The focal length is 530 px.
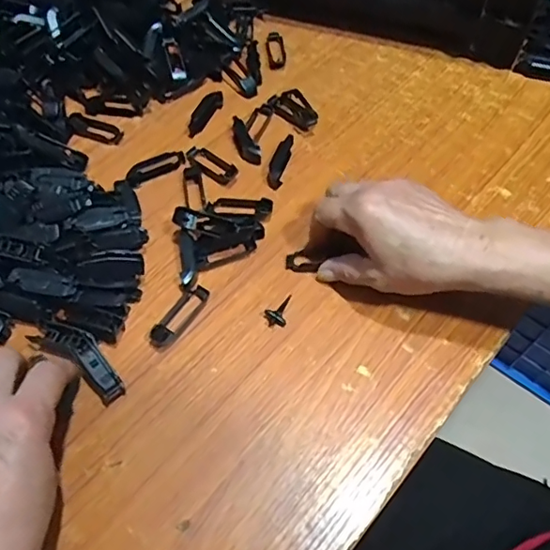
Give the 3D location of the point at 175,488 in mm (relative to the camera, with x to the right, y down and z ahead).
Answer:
(-64, 139, 342)

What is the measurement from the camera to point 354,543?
323 mm

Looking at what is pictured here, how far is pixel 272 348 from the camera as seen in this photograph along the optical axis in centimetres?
39.3

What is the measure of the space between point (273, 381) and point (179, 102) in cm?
29.8

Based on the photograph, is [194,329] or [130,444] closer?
[130,444]

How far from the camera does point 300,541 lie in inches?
12.75

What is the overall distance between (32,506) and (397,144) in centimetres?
40.8

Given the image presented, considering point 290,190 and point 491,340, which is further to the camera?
point 290,190

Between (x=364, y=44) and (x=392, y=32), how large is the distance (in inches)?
1.26

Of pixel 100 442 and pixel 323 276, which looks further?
pixel 323 276

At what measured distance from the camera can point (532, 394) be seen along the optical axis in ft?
3.132

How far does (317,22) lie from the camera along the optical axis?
0.588 meters

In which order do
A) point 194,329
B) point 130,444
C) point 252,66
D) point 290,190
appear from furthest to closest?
1. point 252,66
2. point 290,190
3. point 194,329
4. point 130,444

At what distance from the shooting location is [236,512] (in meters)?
0.334

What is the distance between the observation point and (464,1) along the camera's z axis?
50.7 cm

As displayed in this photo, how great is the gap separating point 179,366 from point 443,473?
0.255 m

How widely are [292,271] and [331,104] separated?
0.648 ft

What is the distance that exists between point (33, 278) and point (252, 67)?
30.8 centimetres

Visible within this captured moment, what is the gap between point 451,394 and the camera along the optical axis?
37.1 centimetres

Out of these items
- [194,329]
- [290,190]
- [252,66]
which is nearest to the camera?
[194,329]

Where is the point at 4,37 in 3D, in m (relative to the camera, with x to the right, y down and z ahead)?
(-0.268, -0.235, 0.521)

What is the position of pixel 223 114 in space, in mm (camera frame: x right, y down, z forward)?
(-51, -158, 520)

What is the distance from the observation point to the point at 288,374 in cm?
38.3
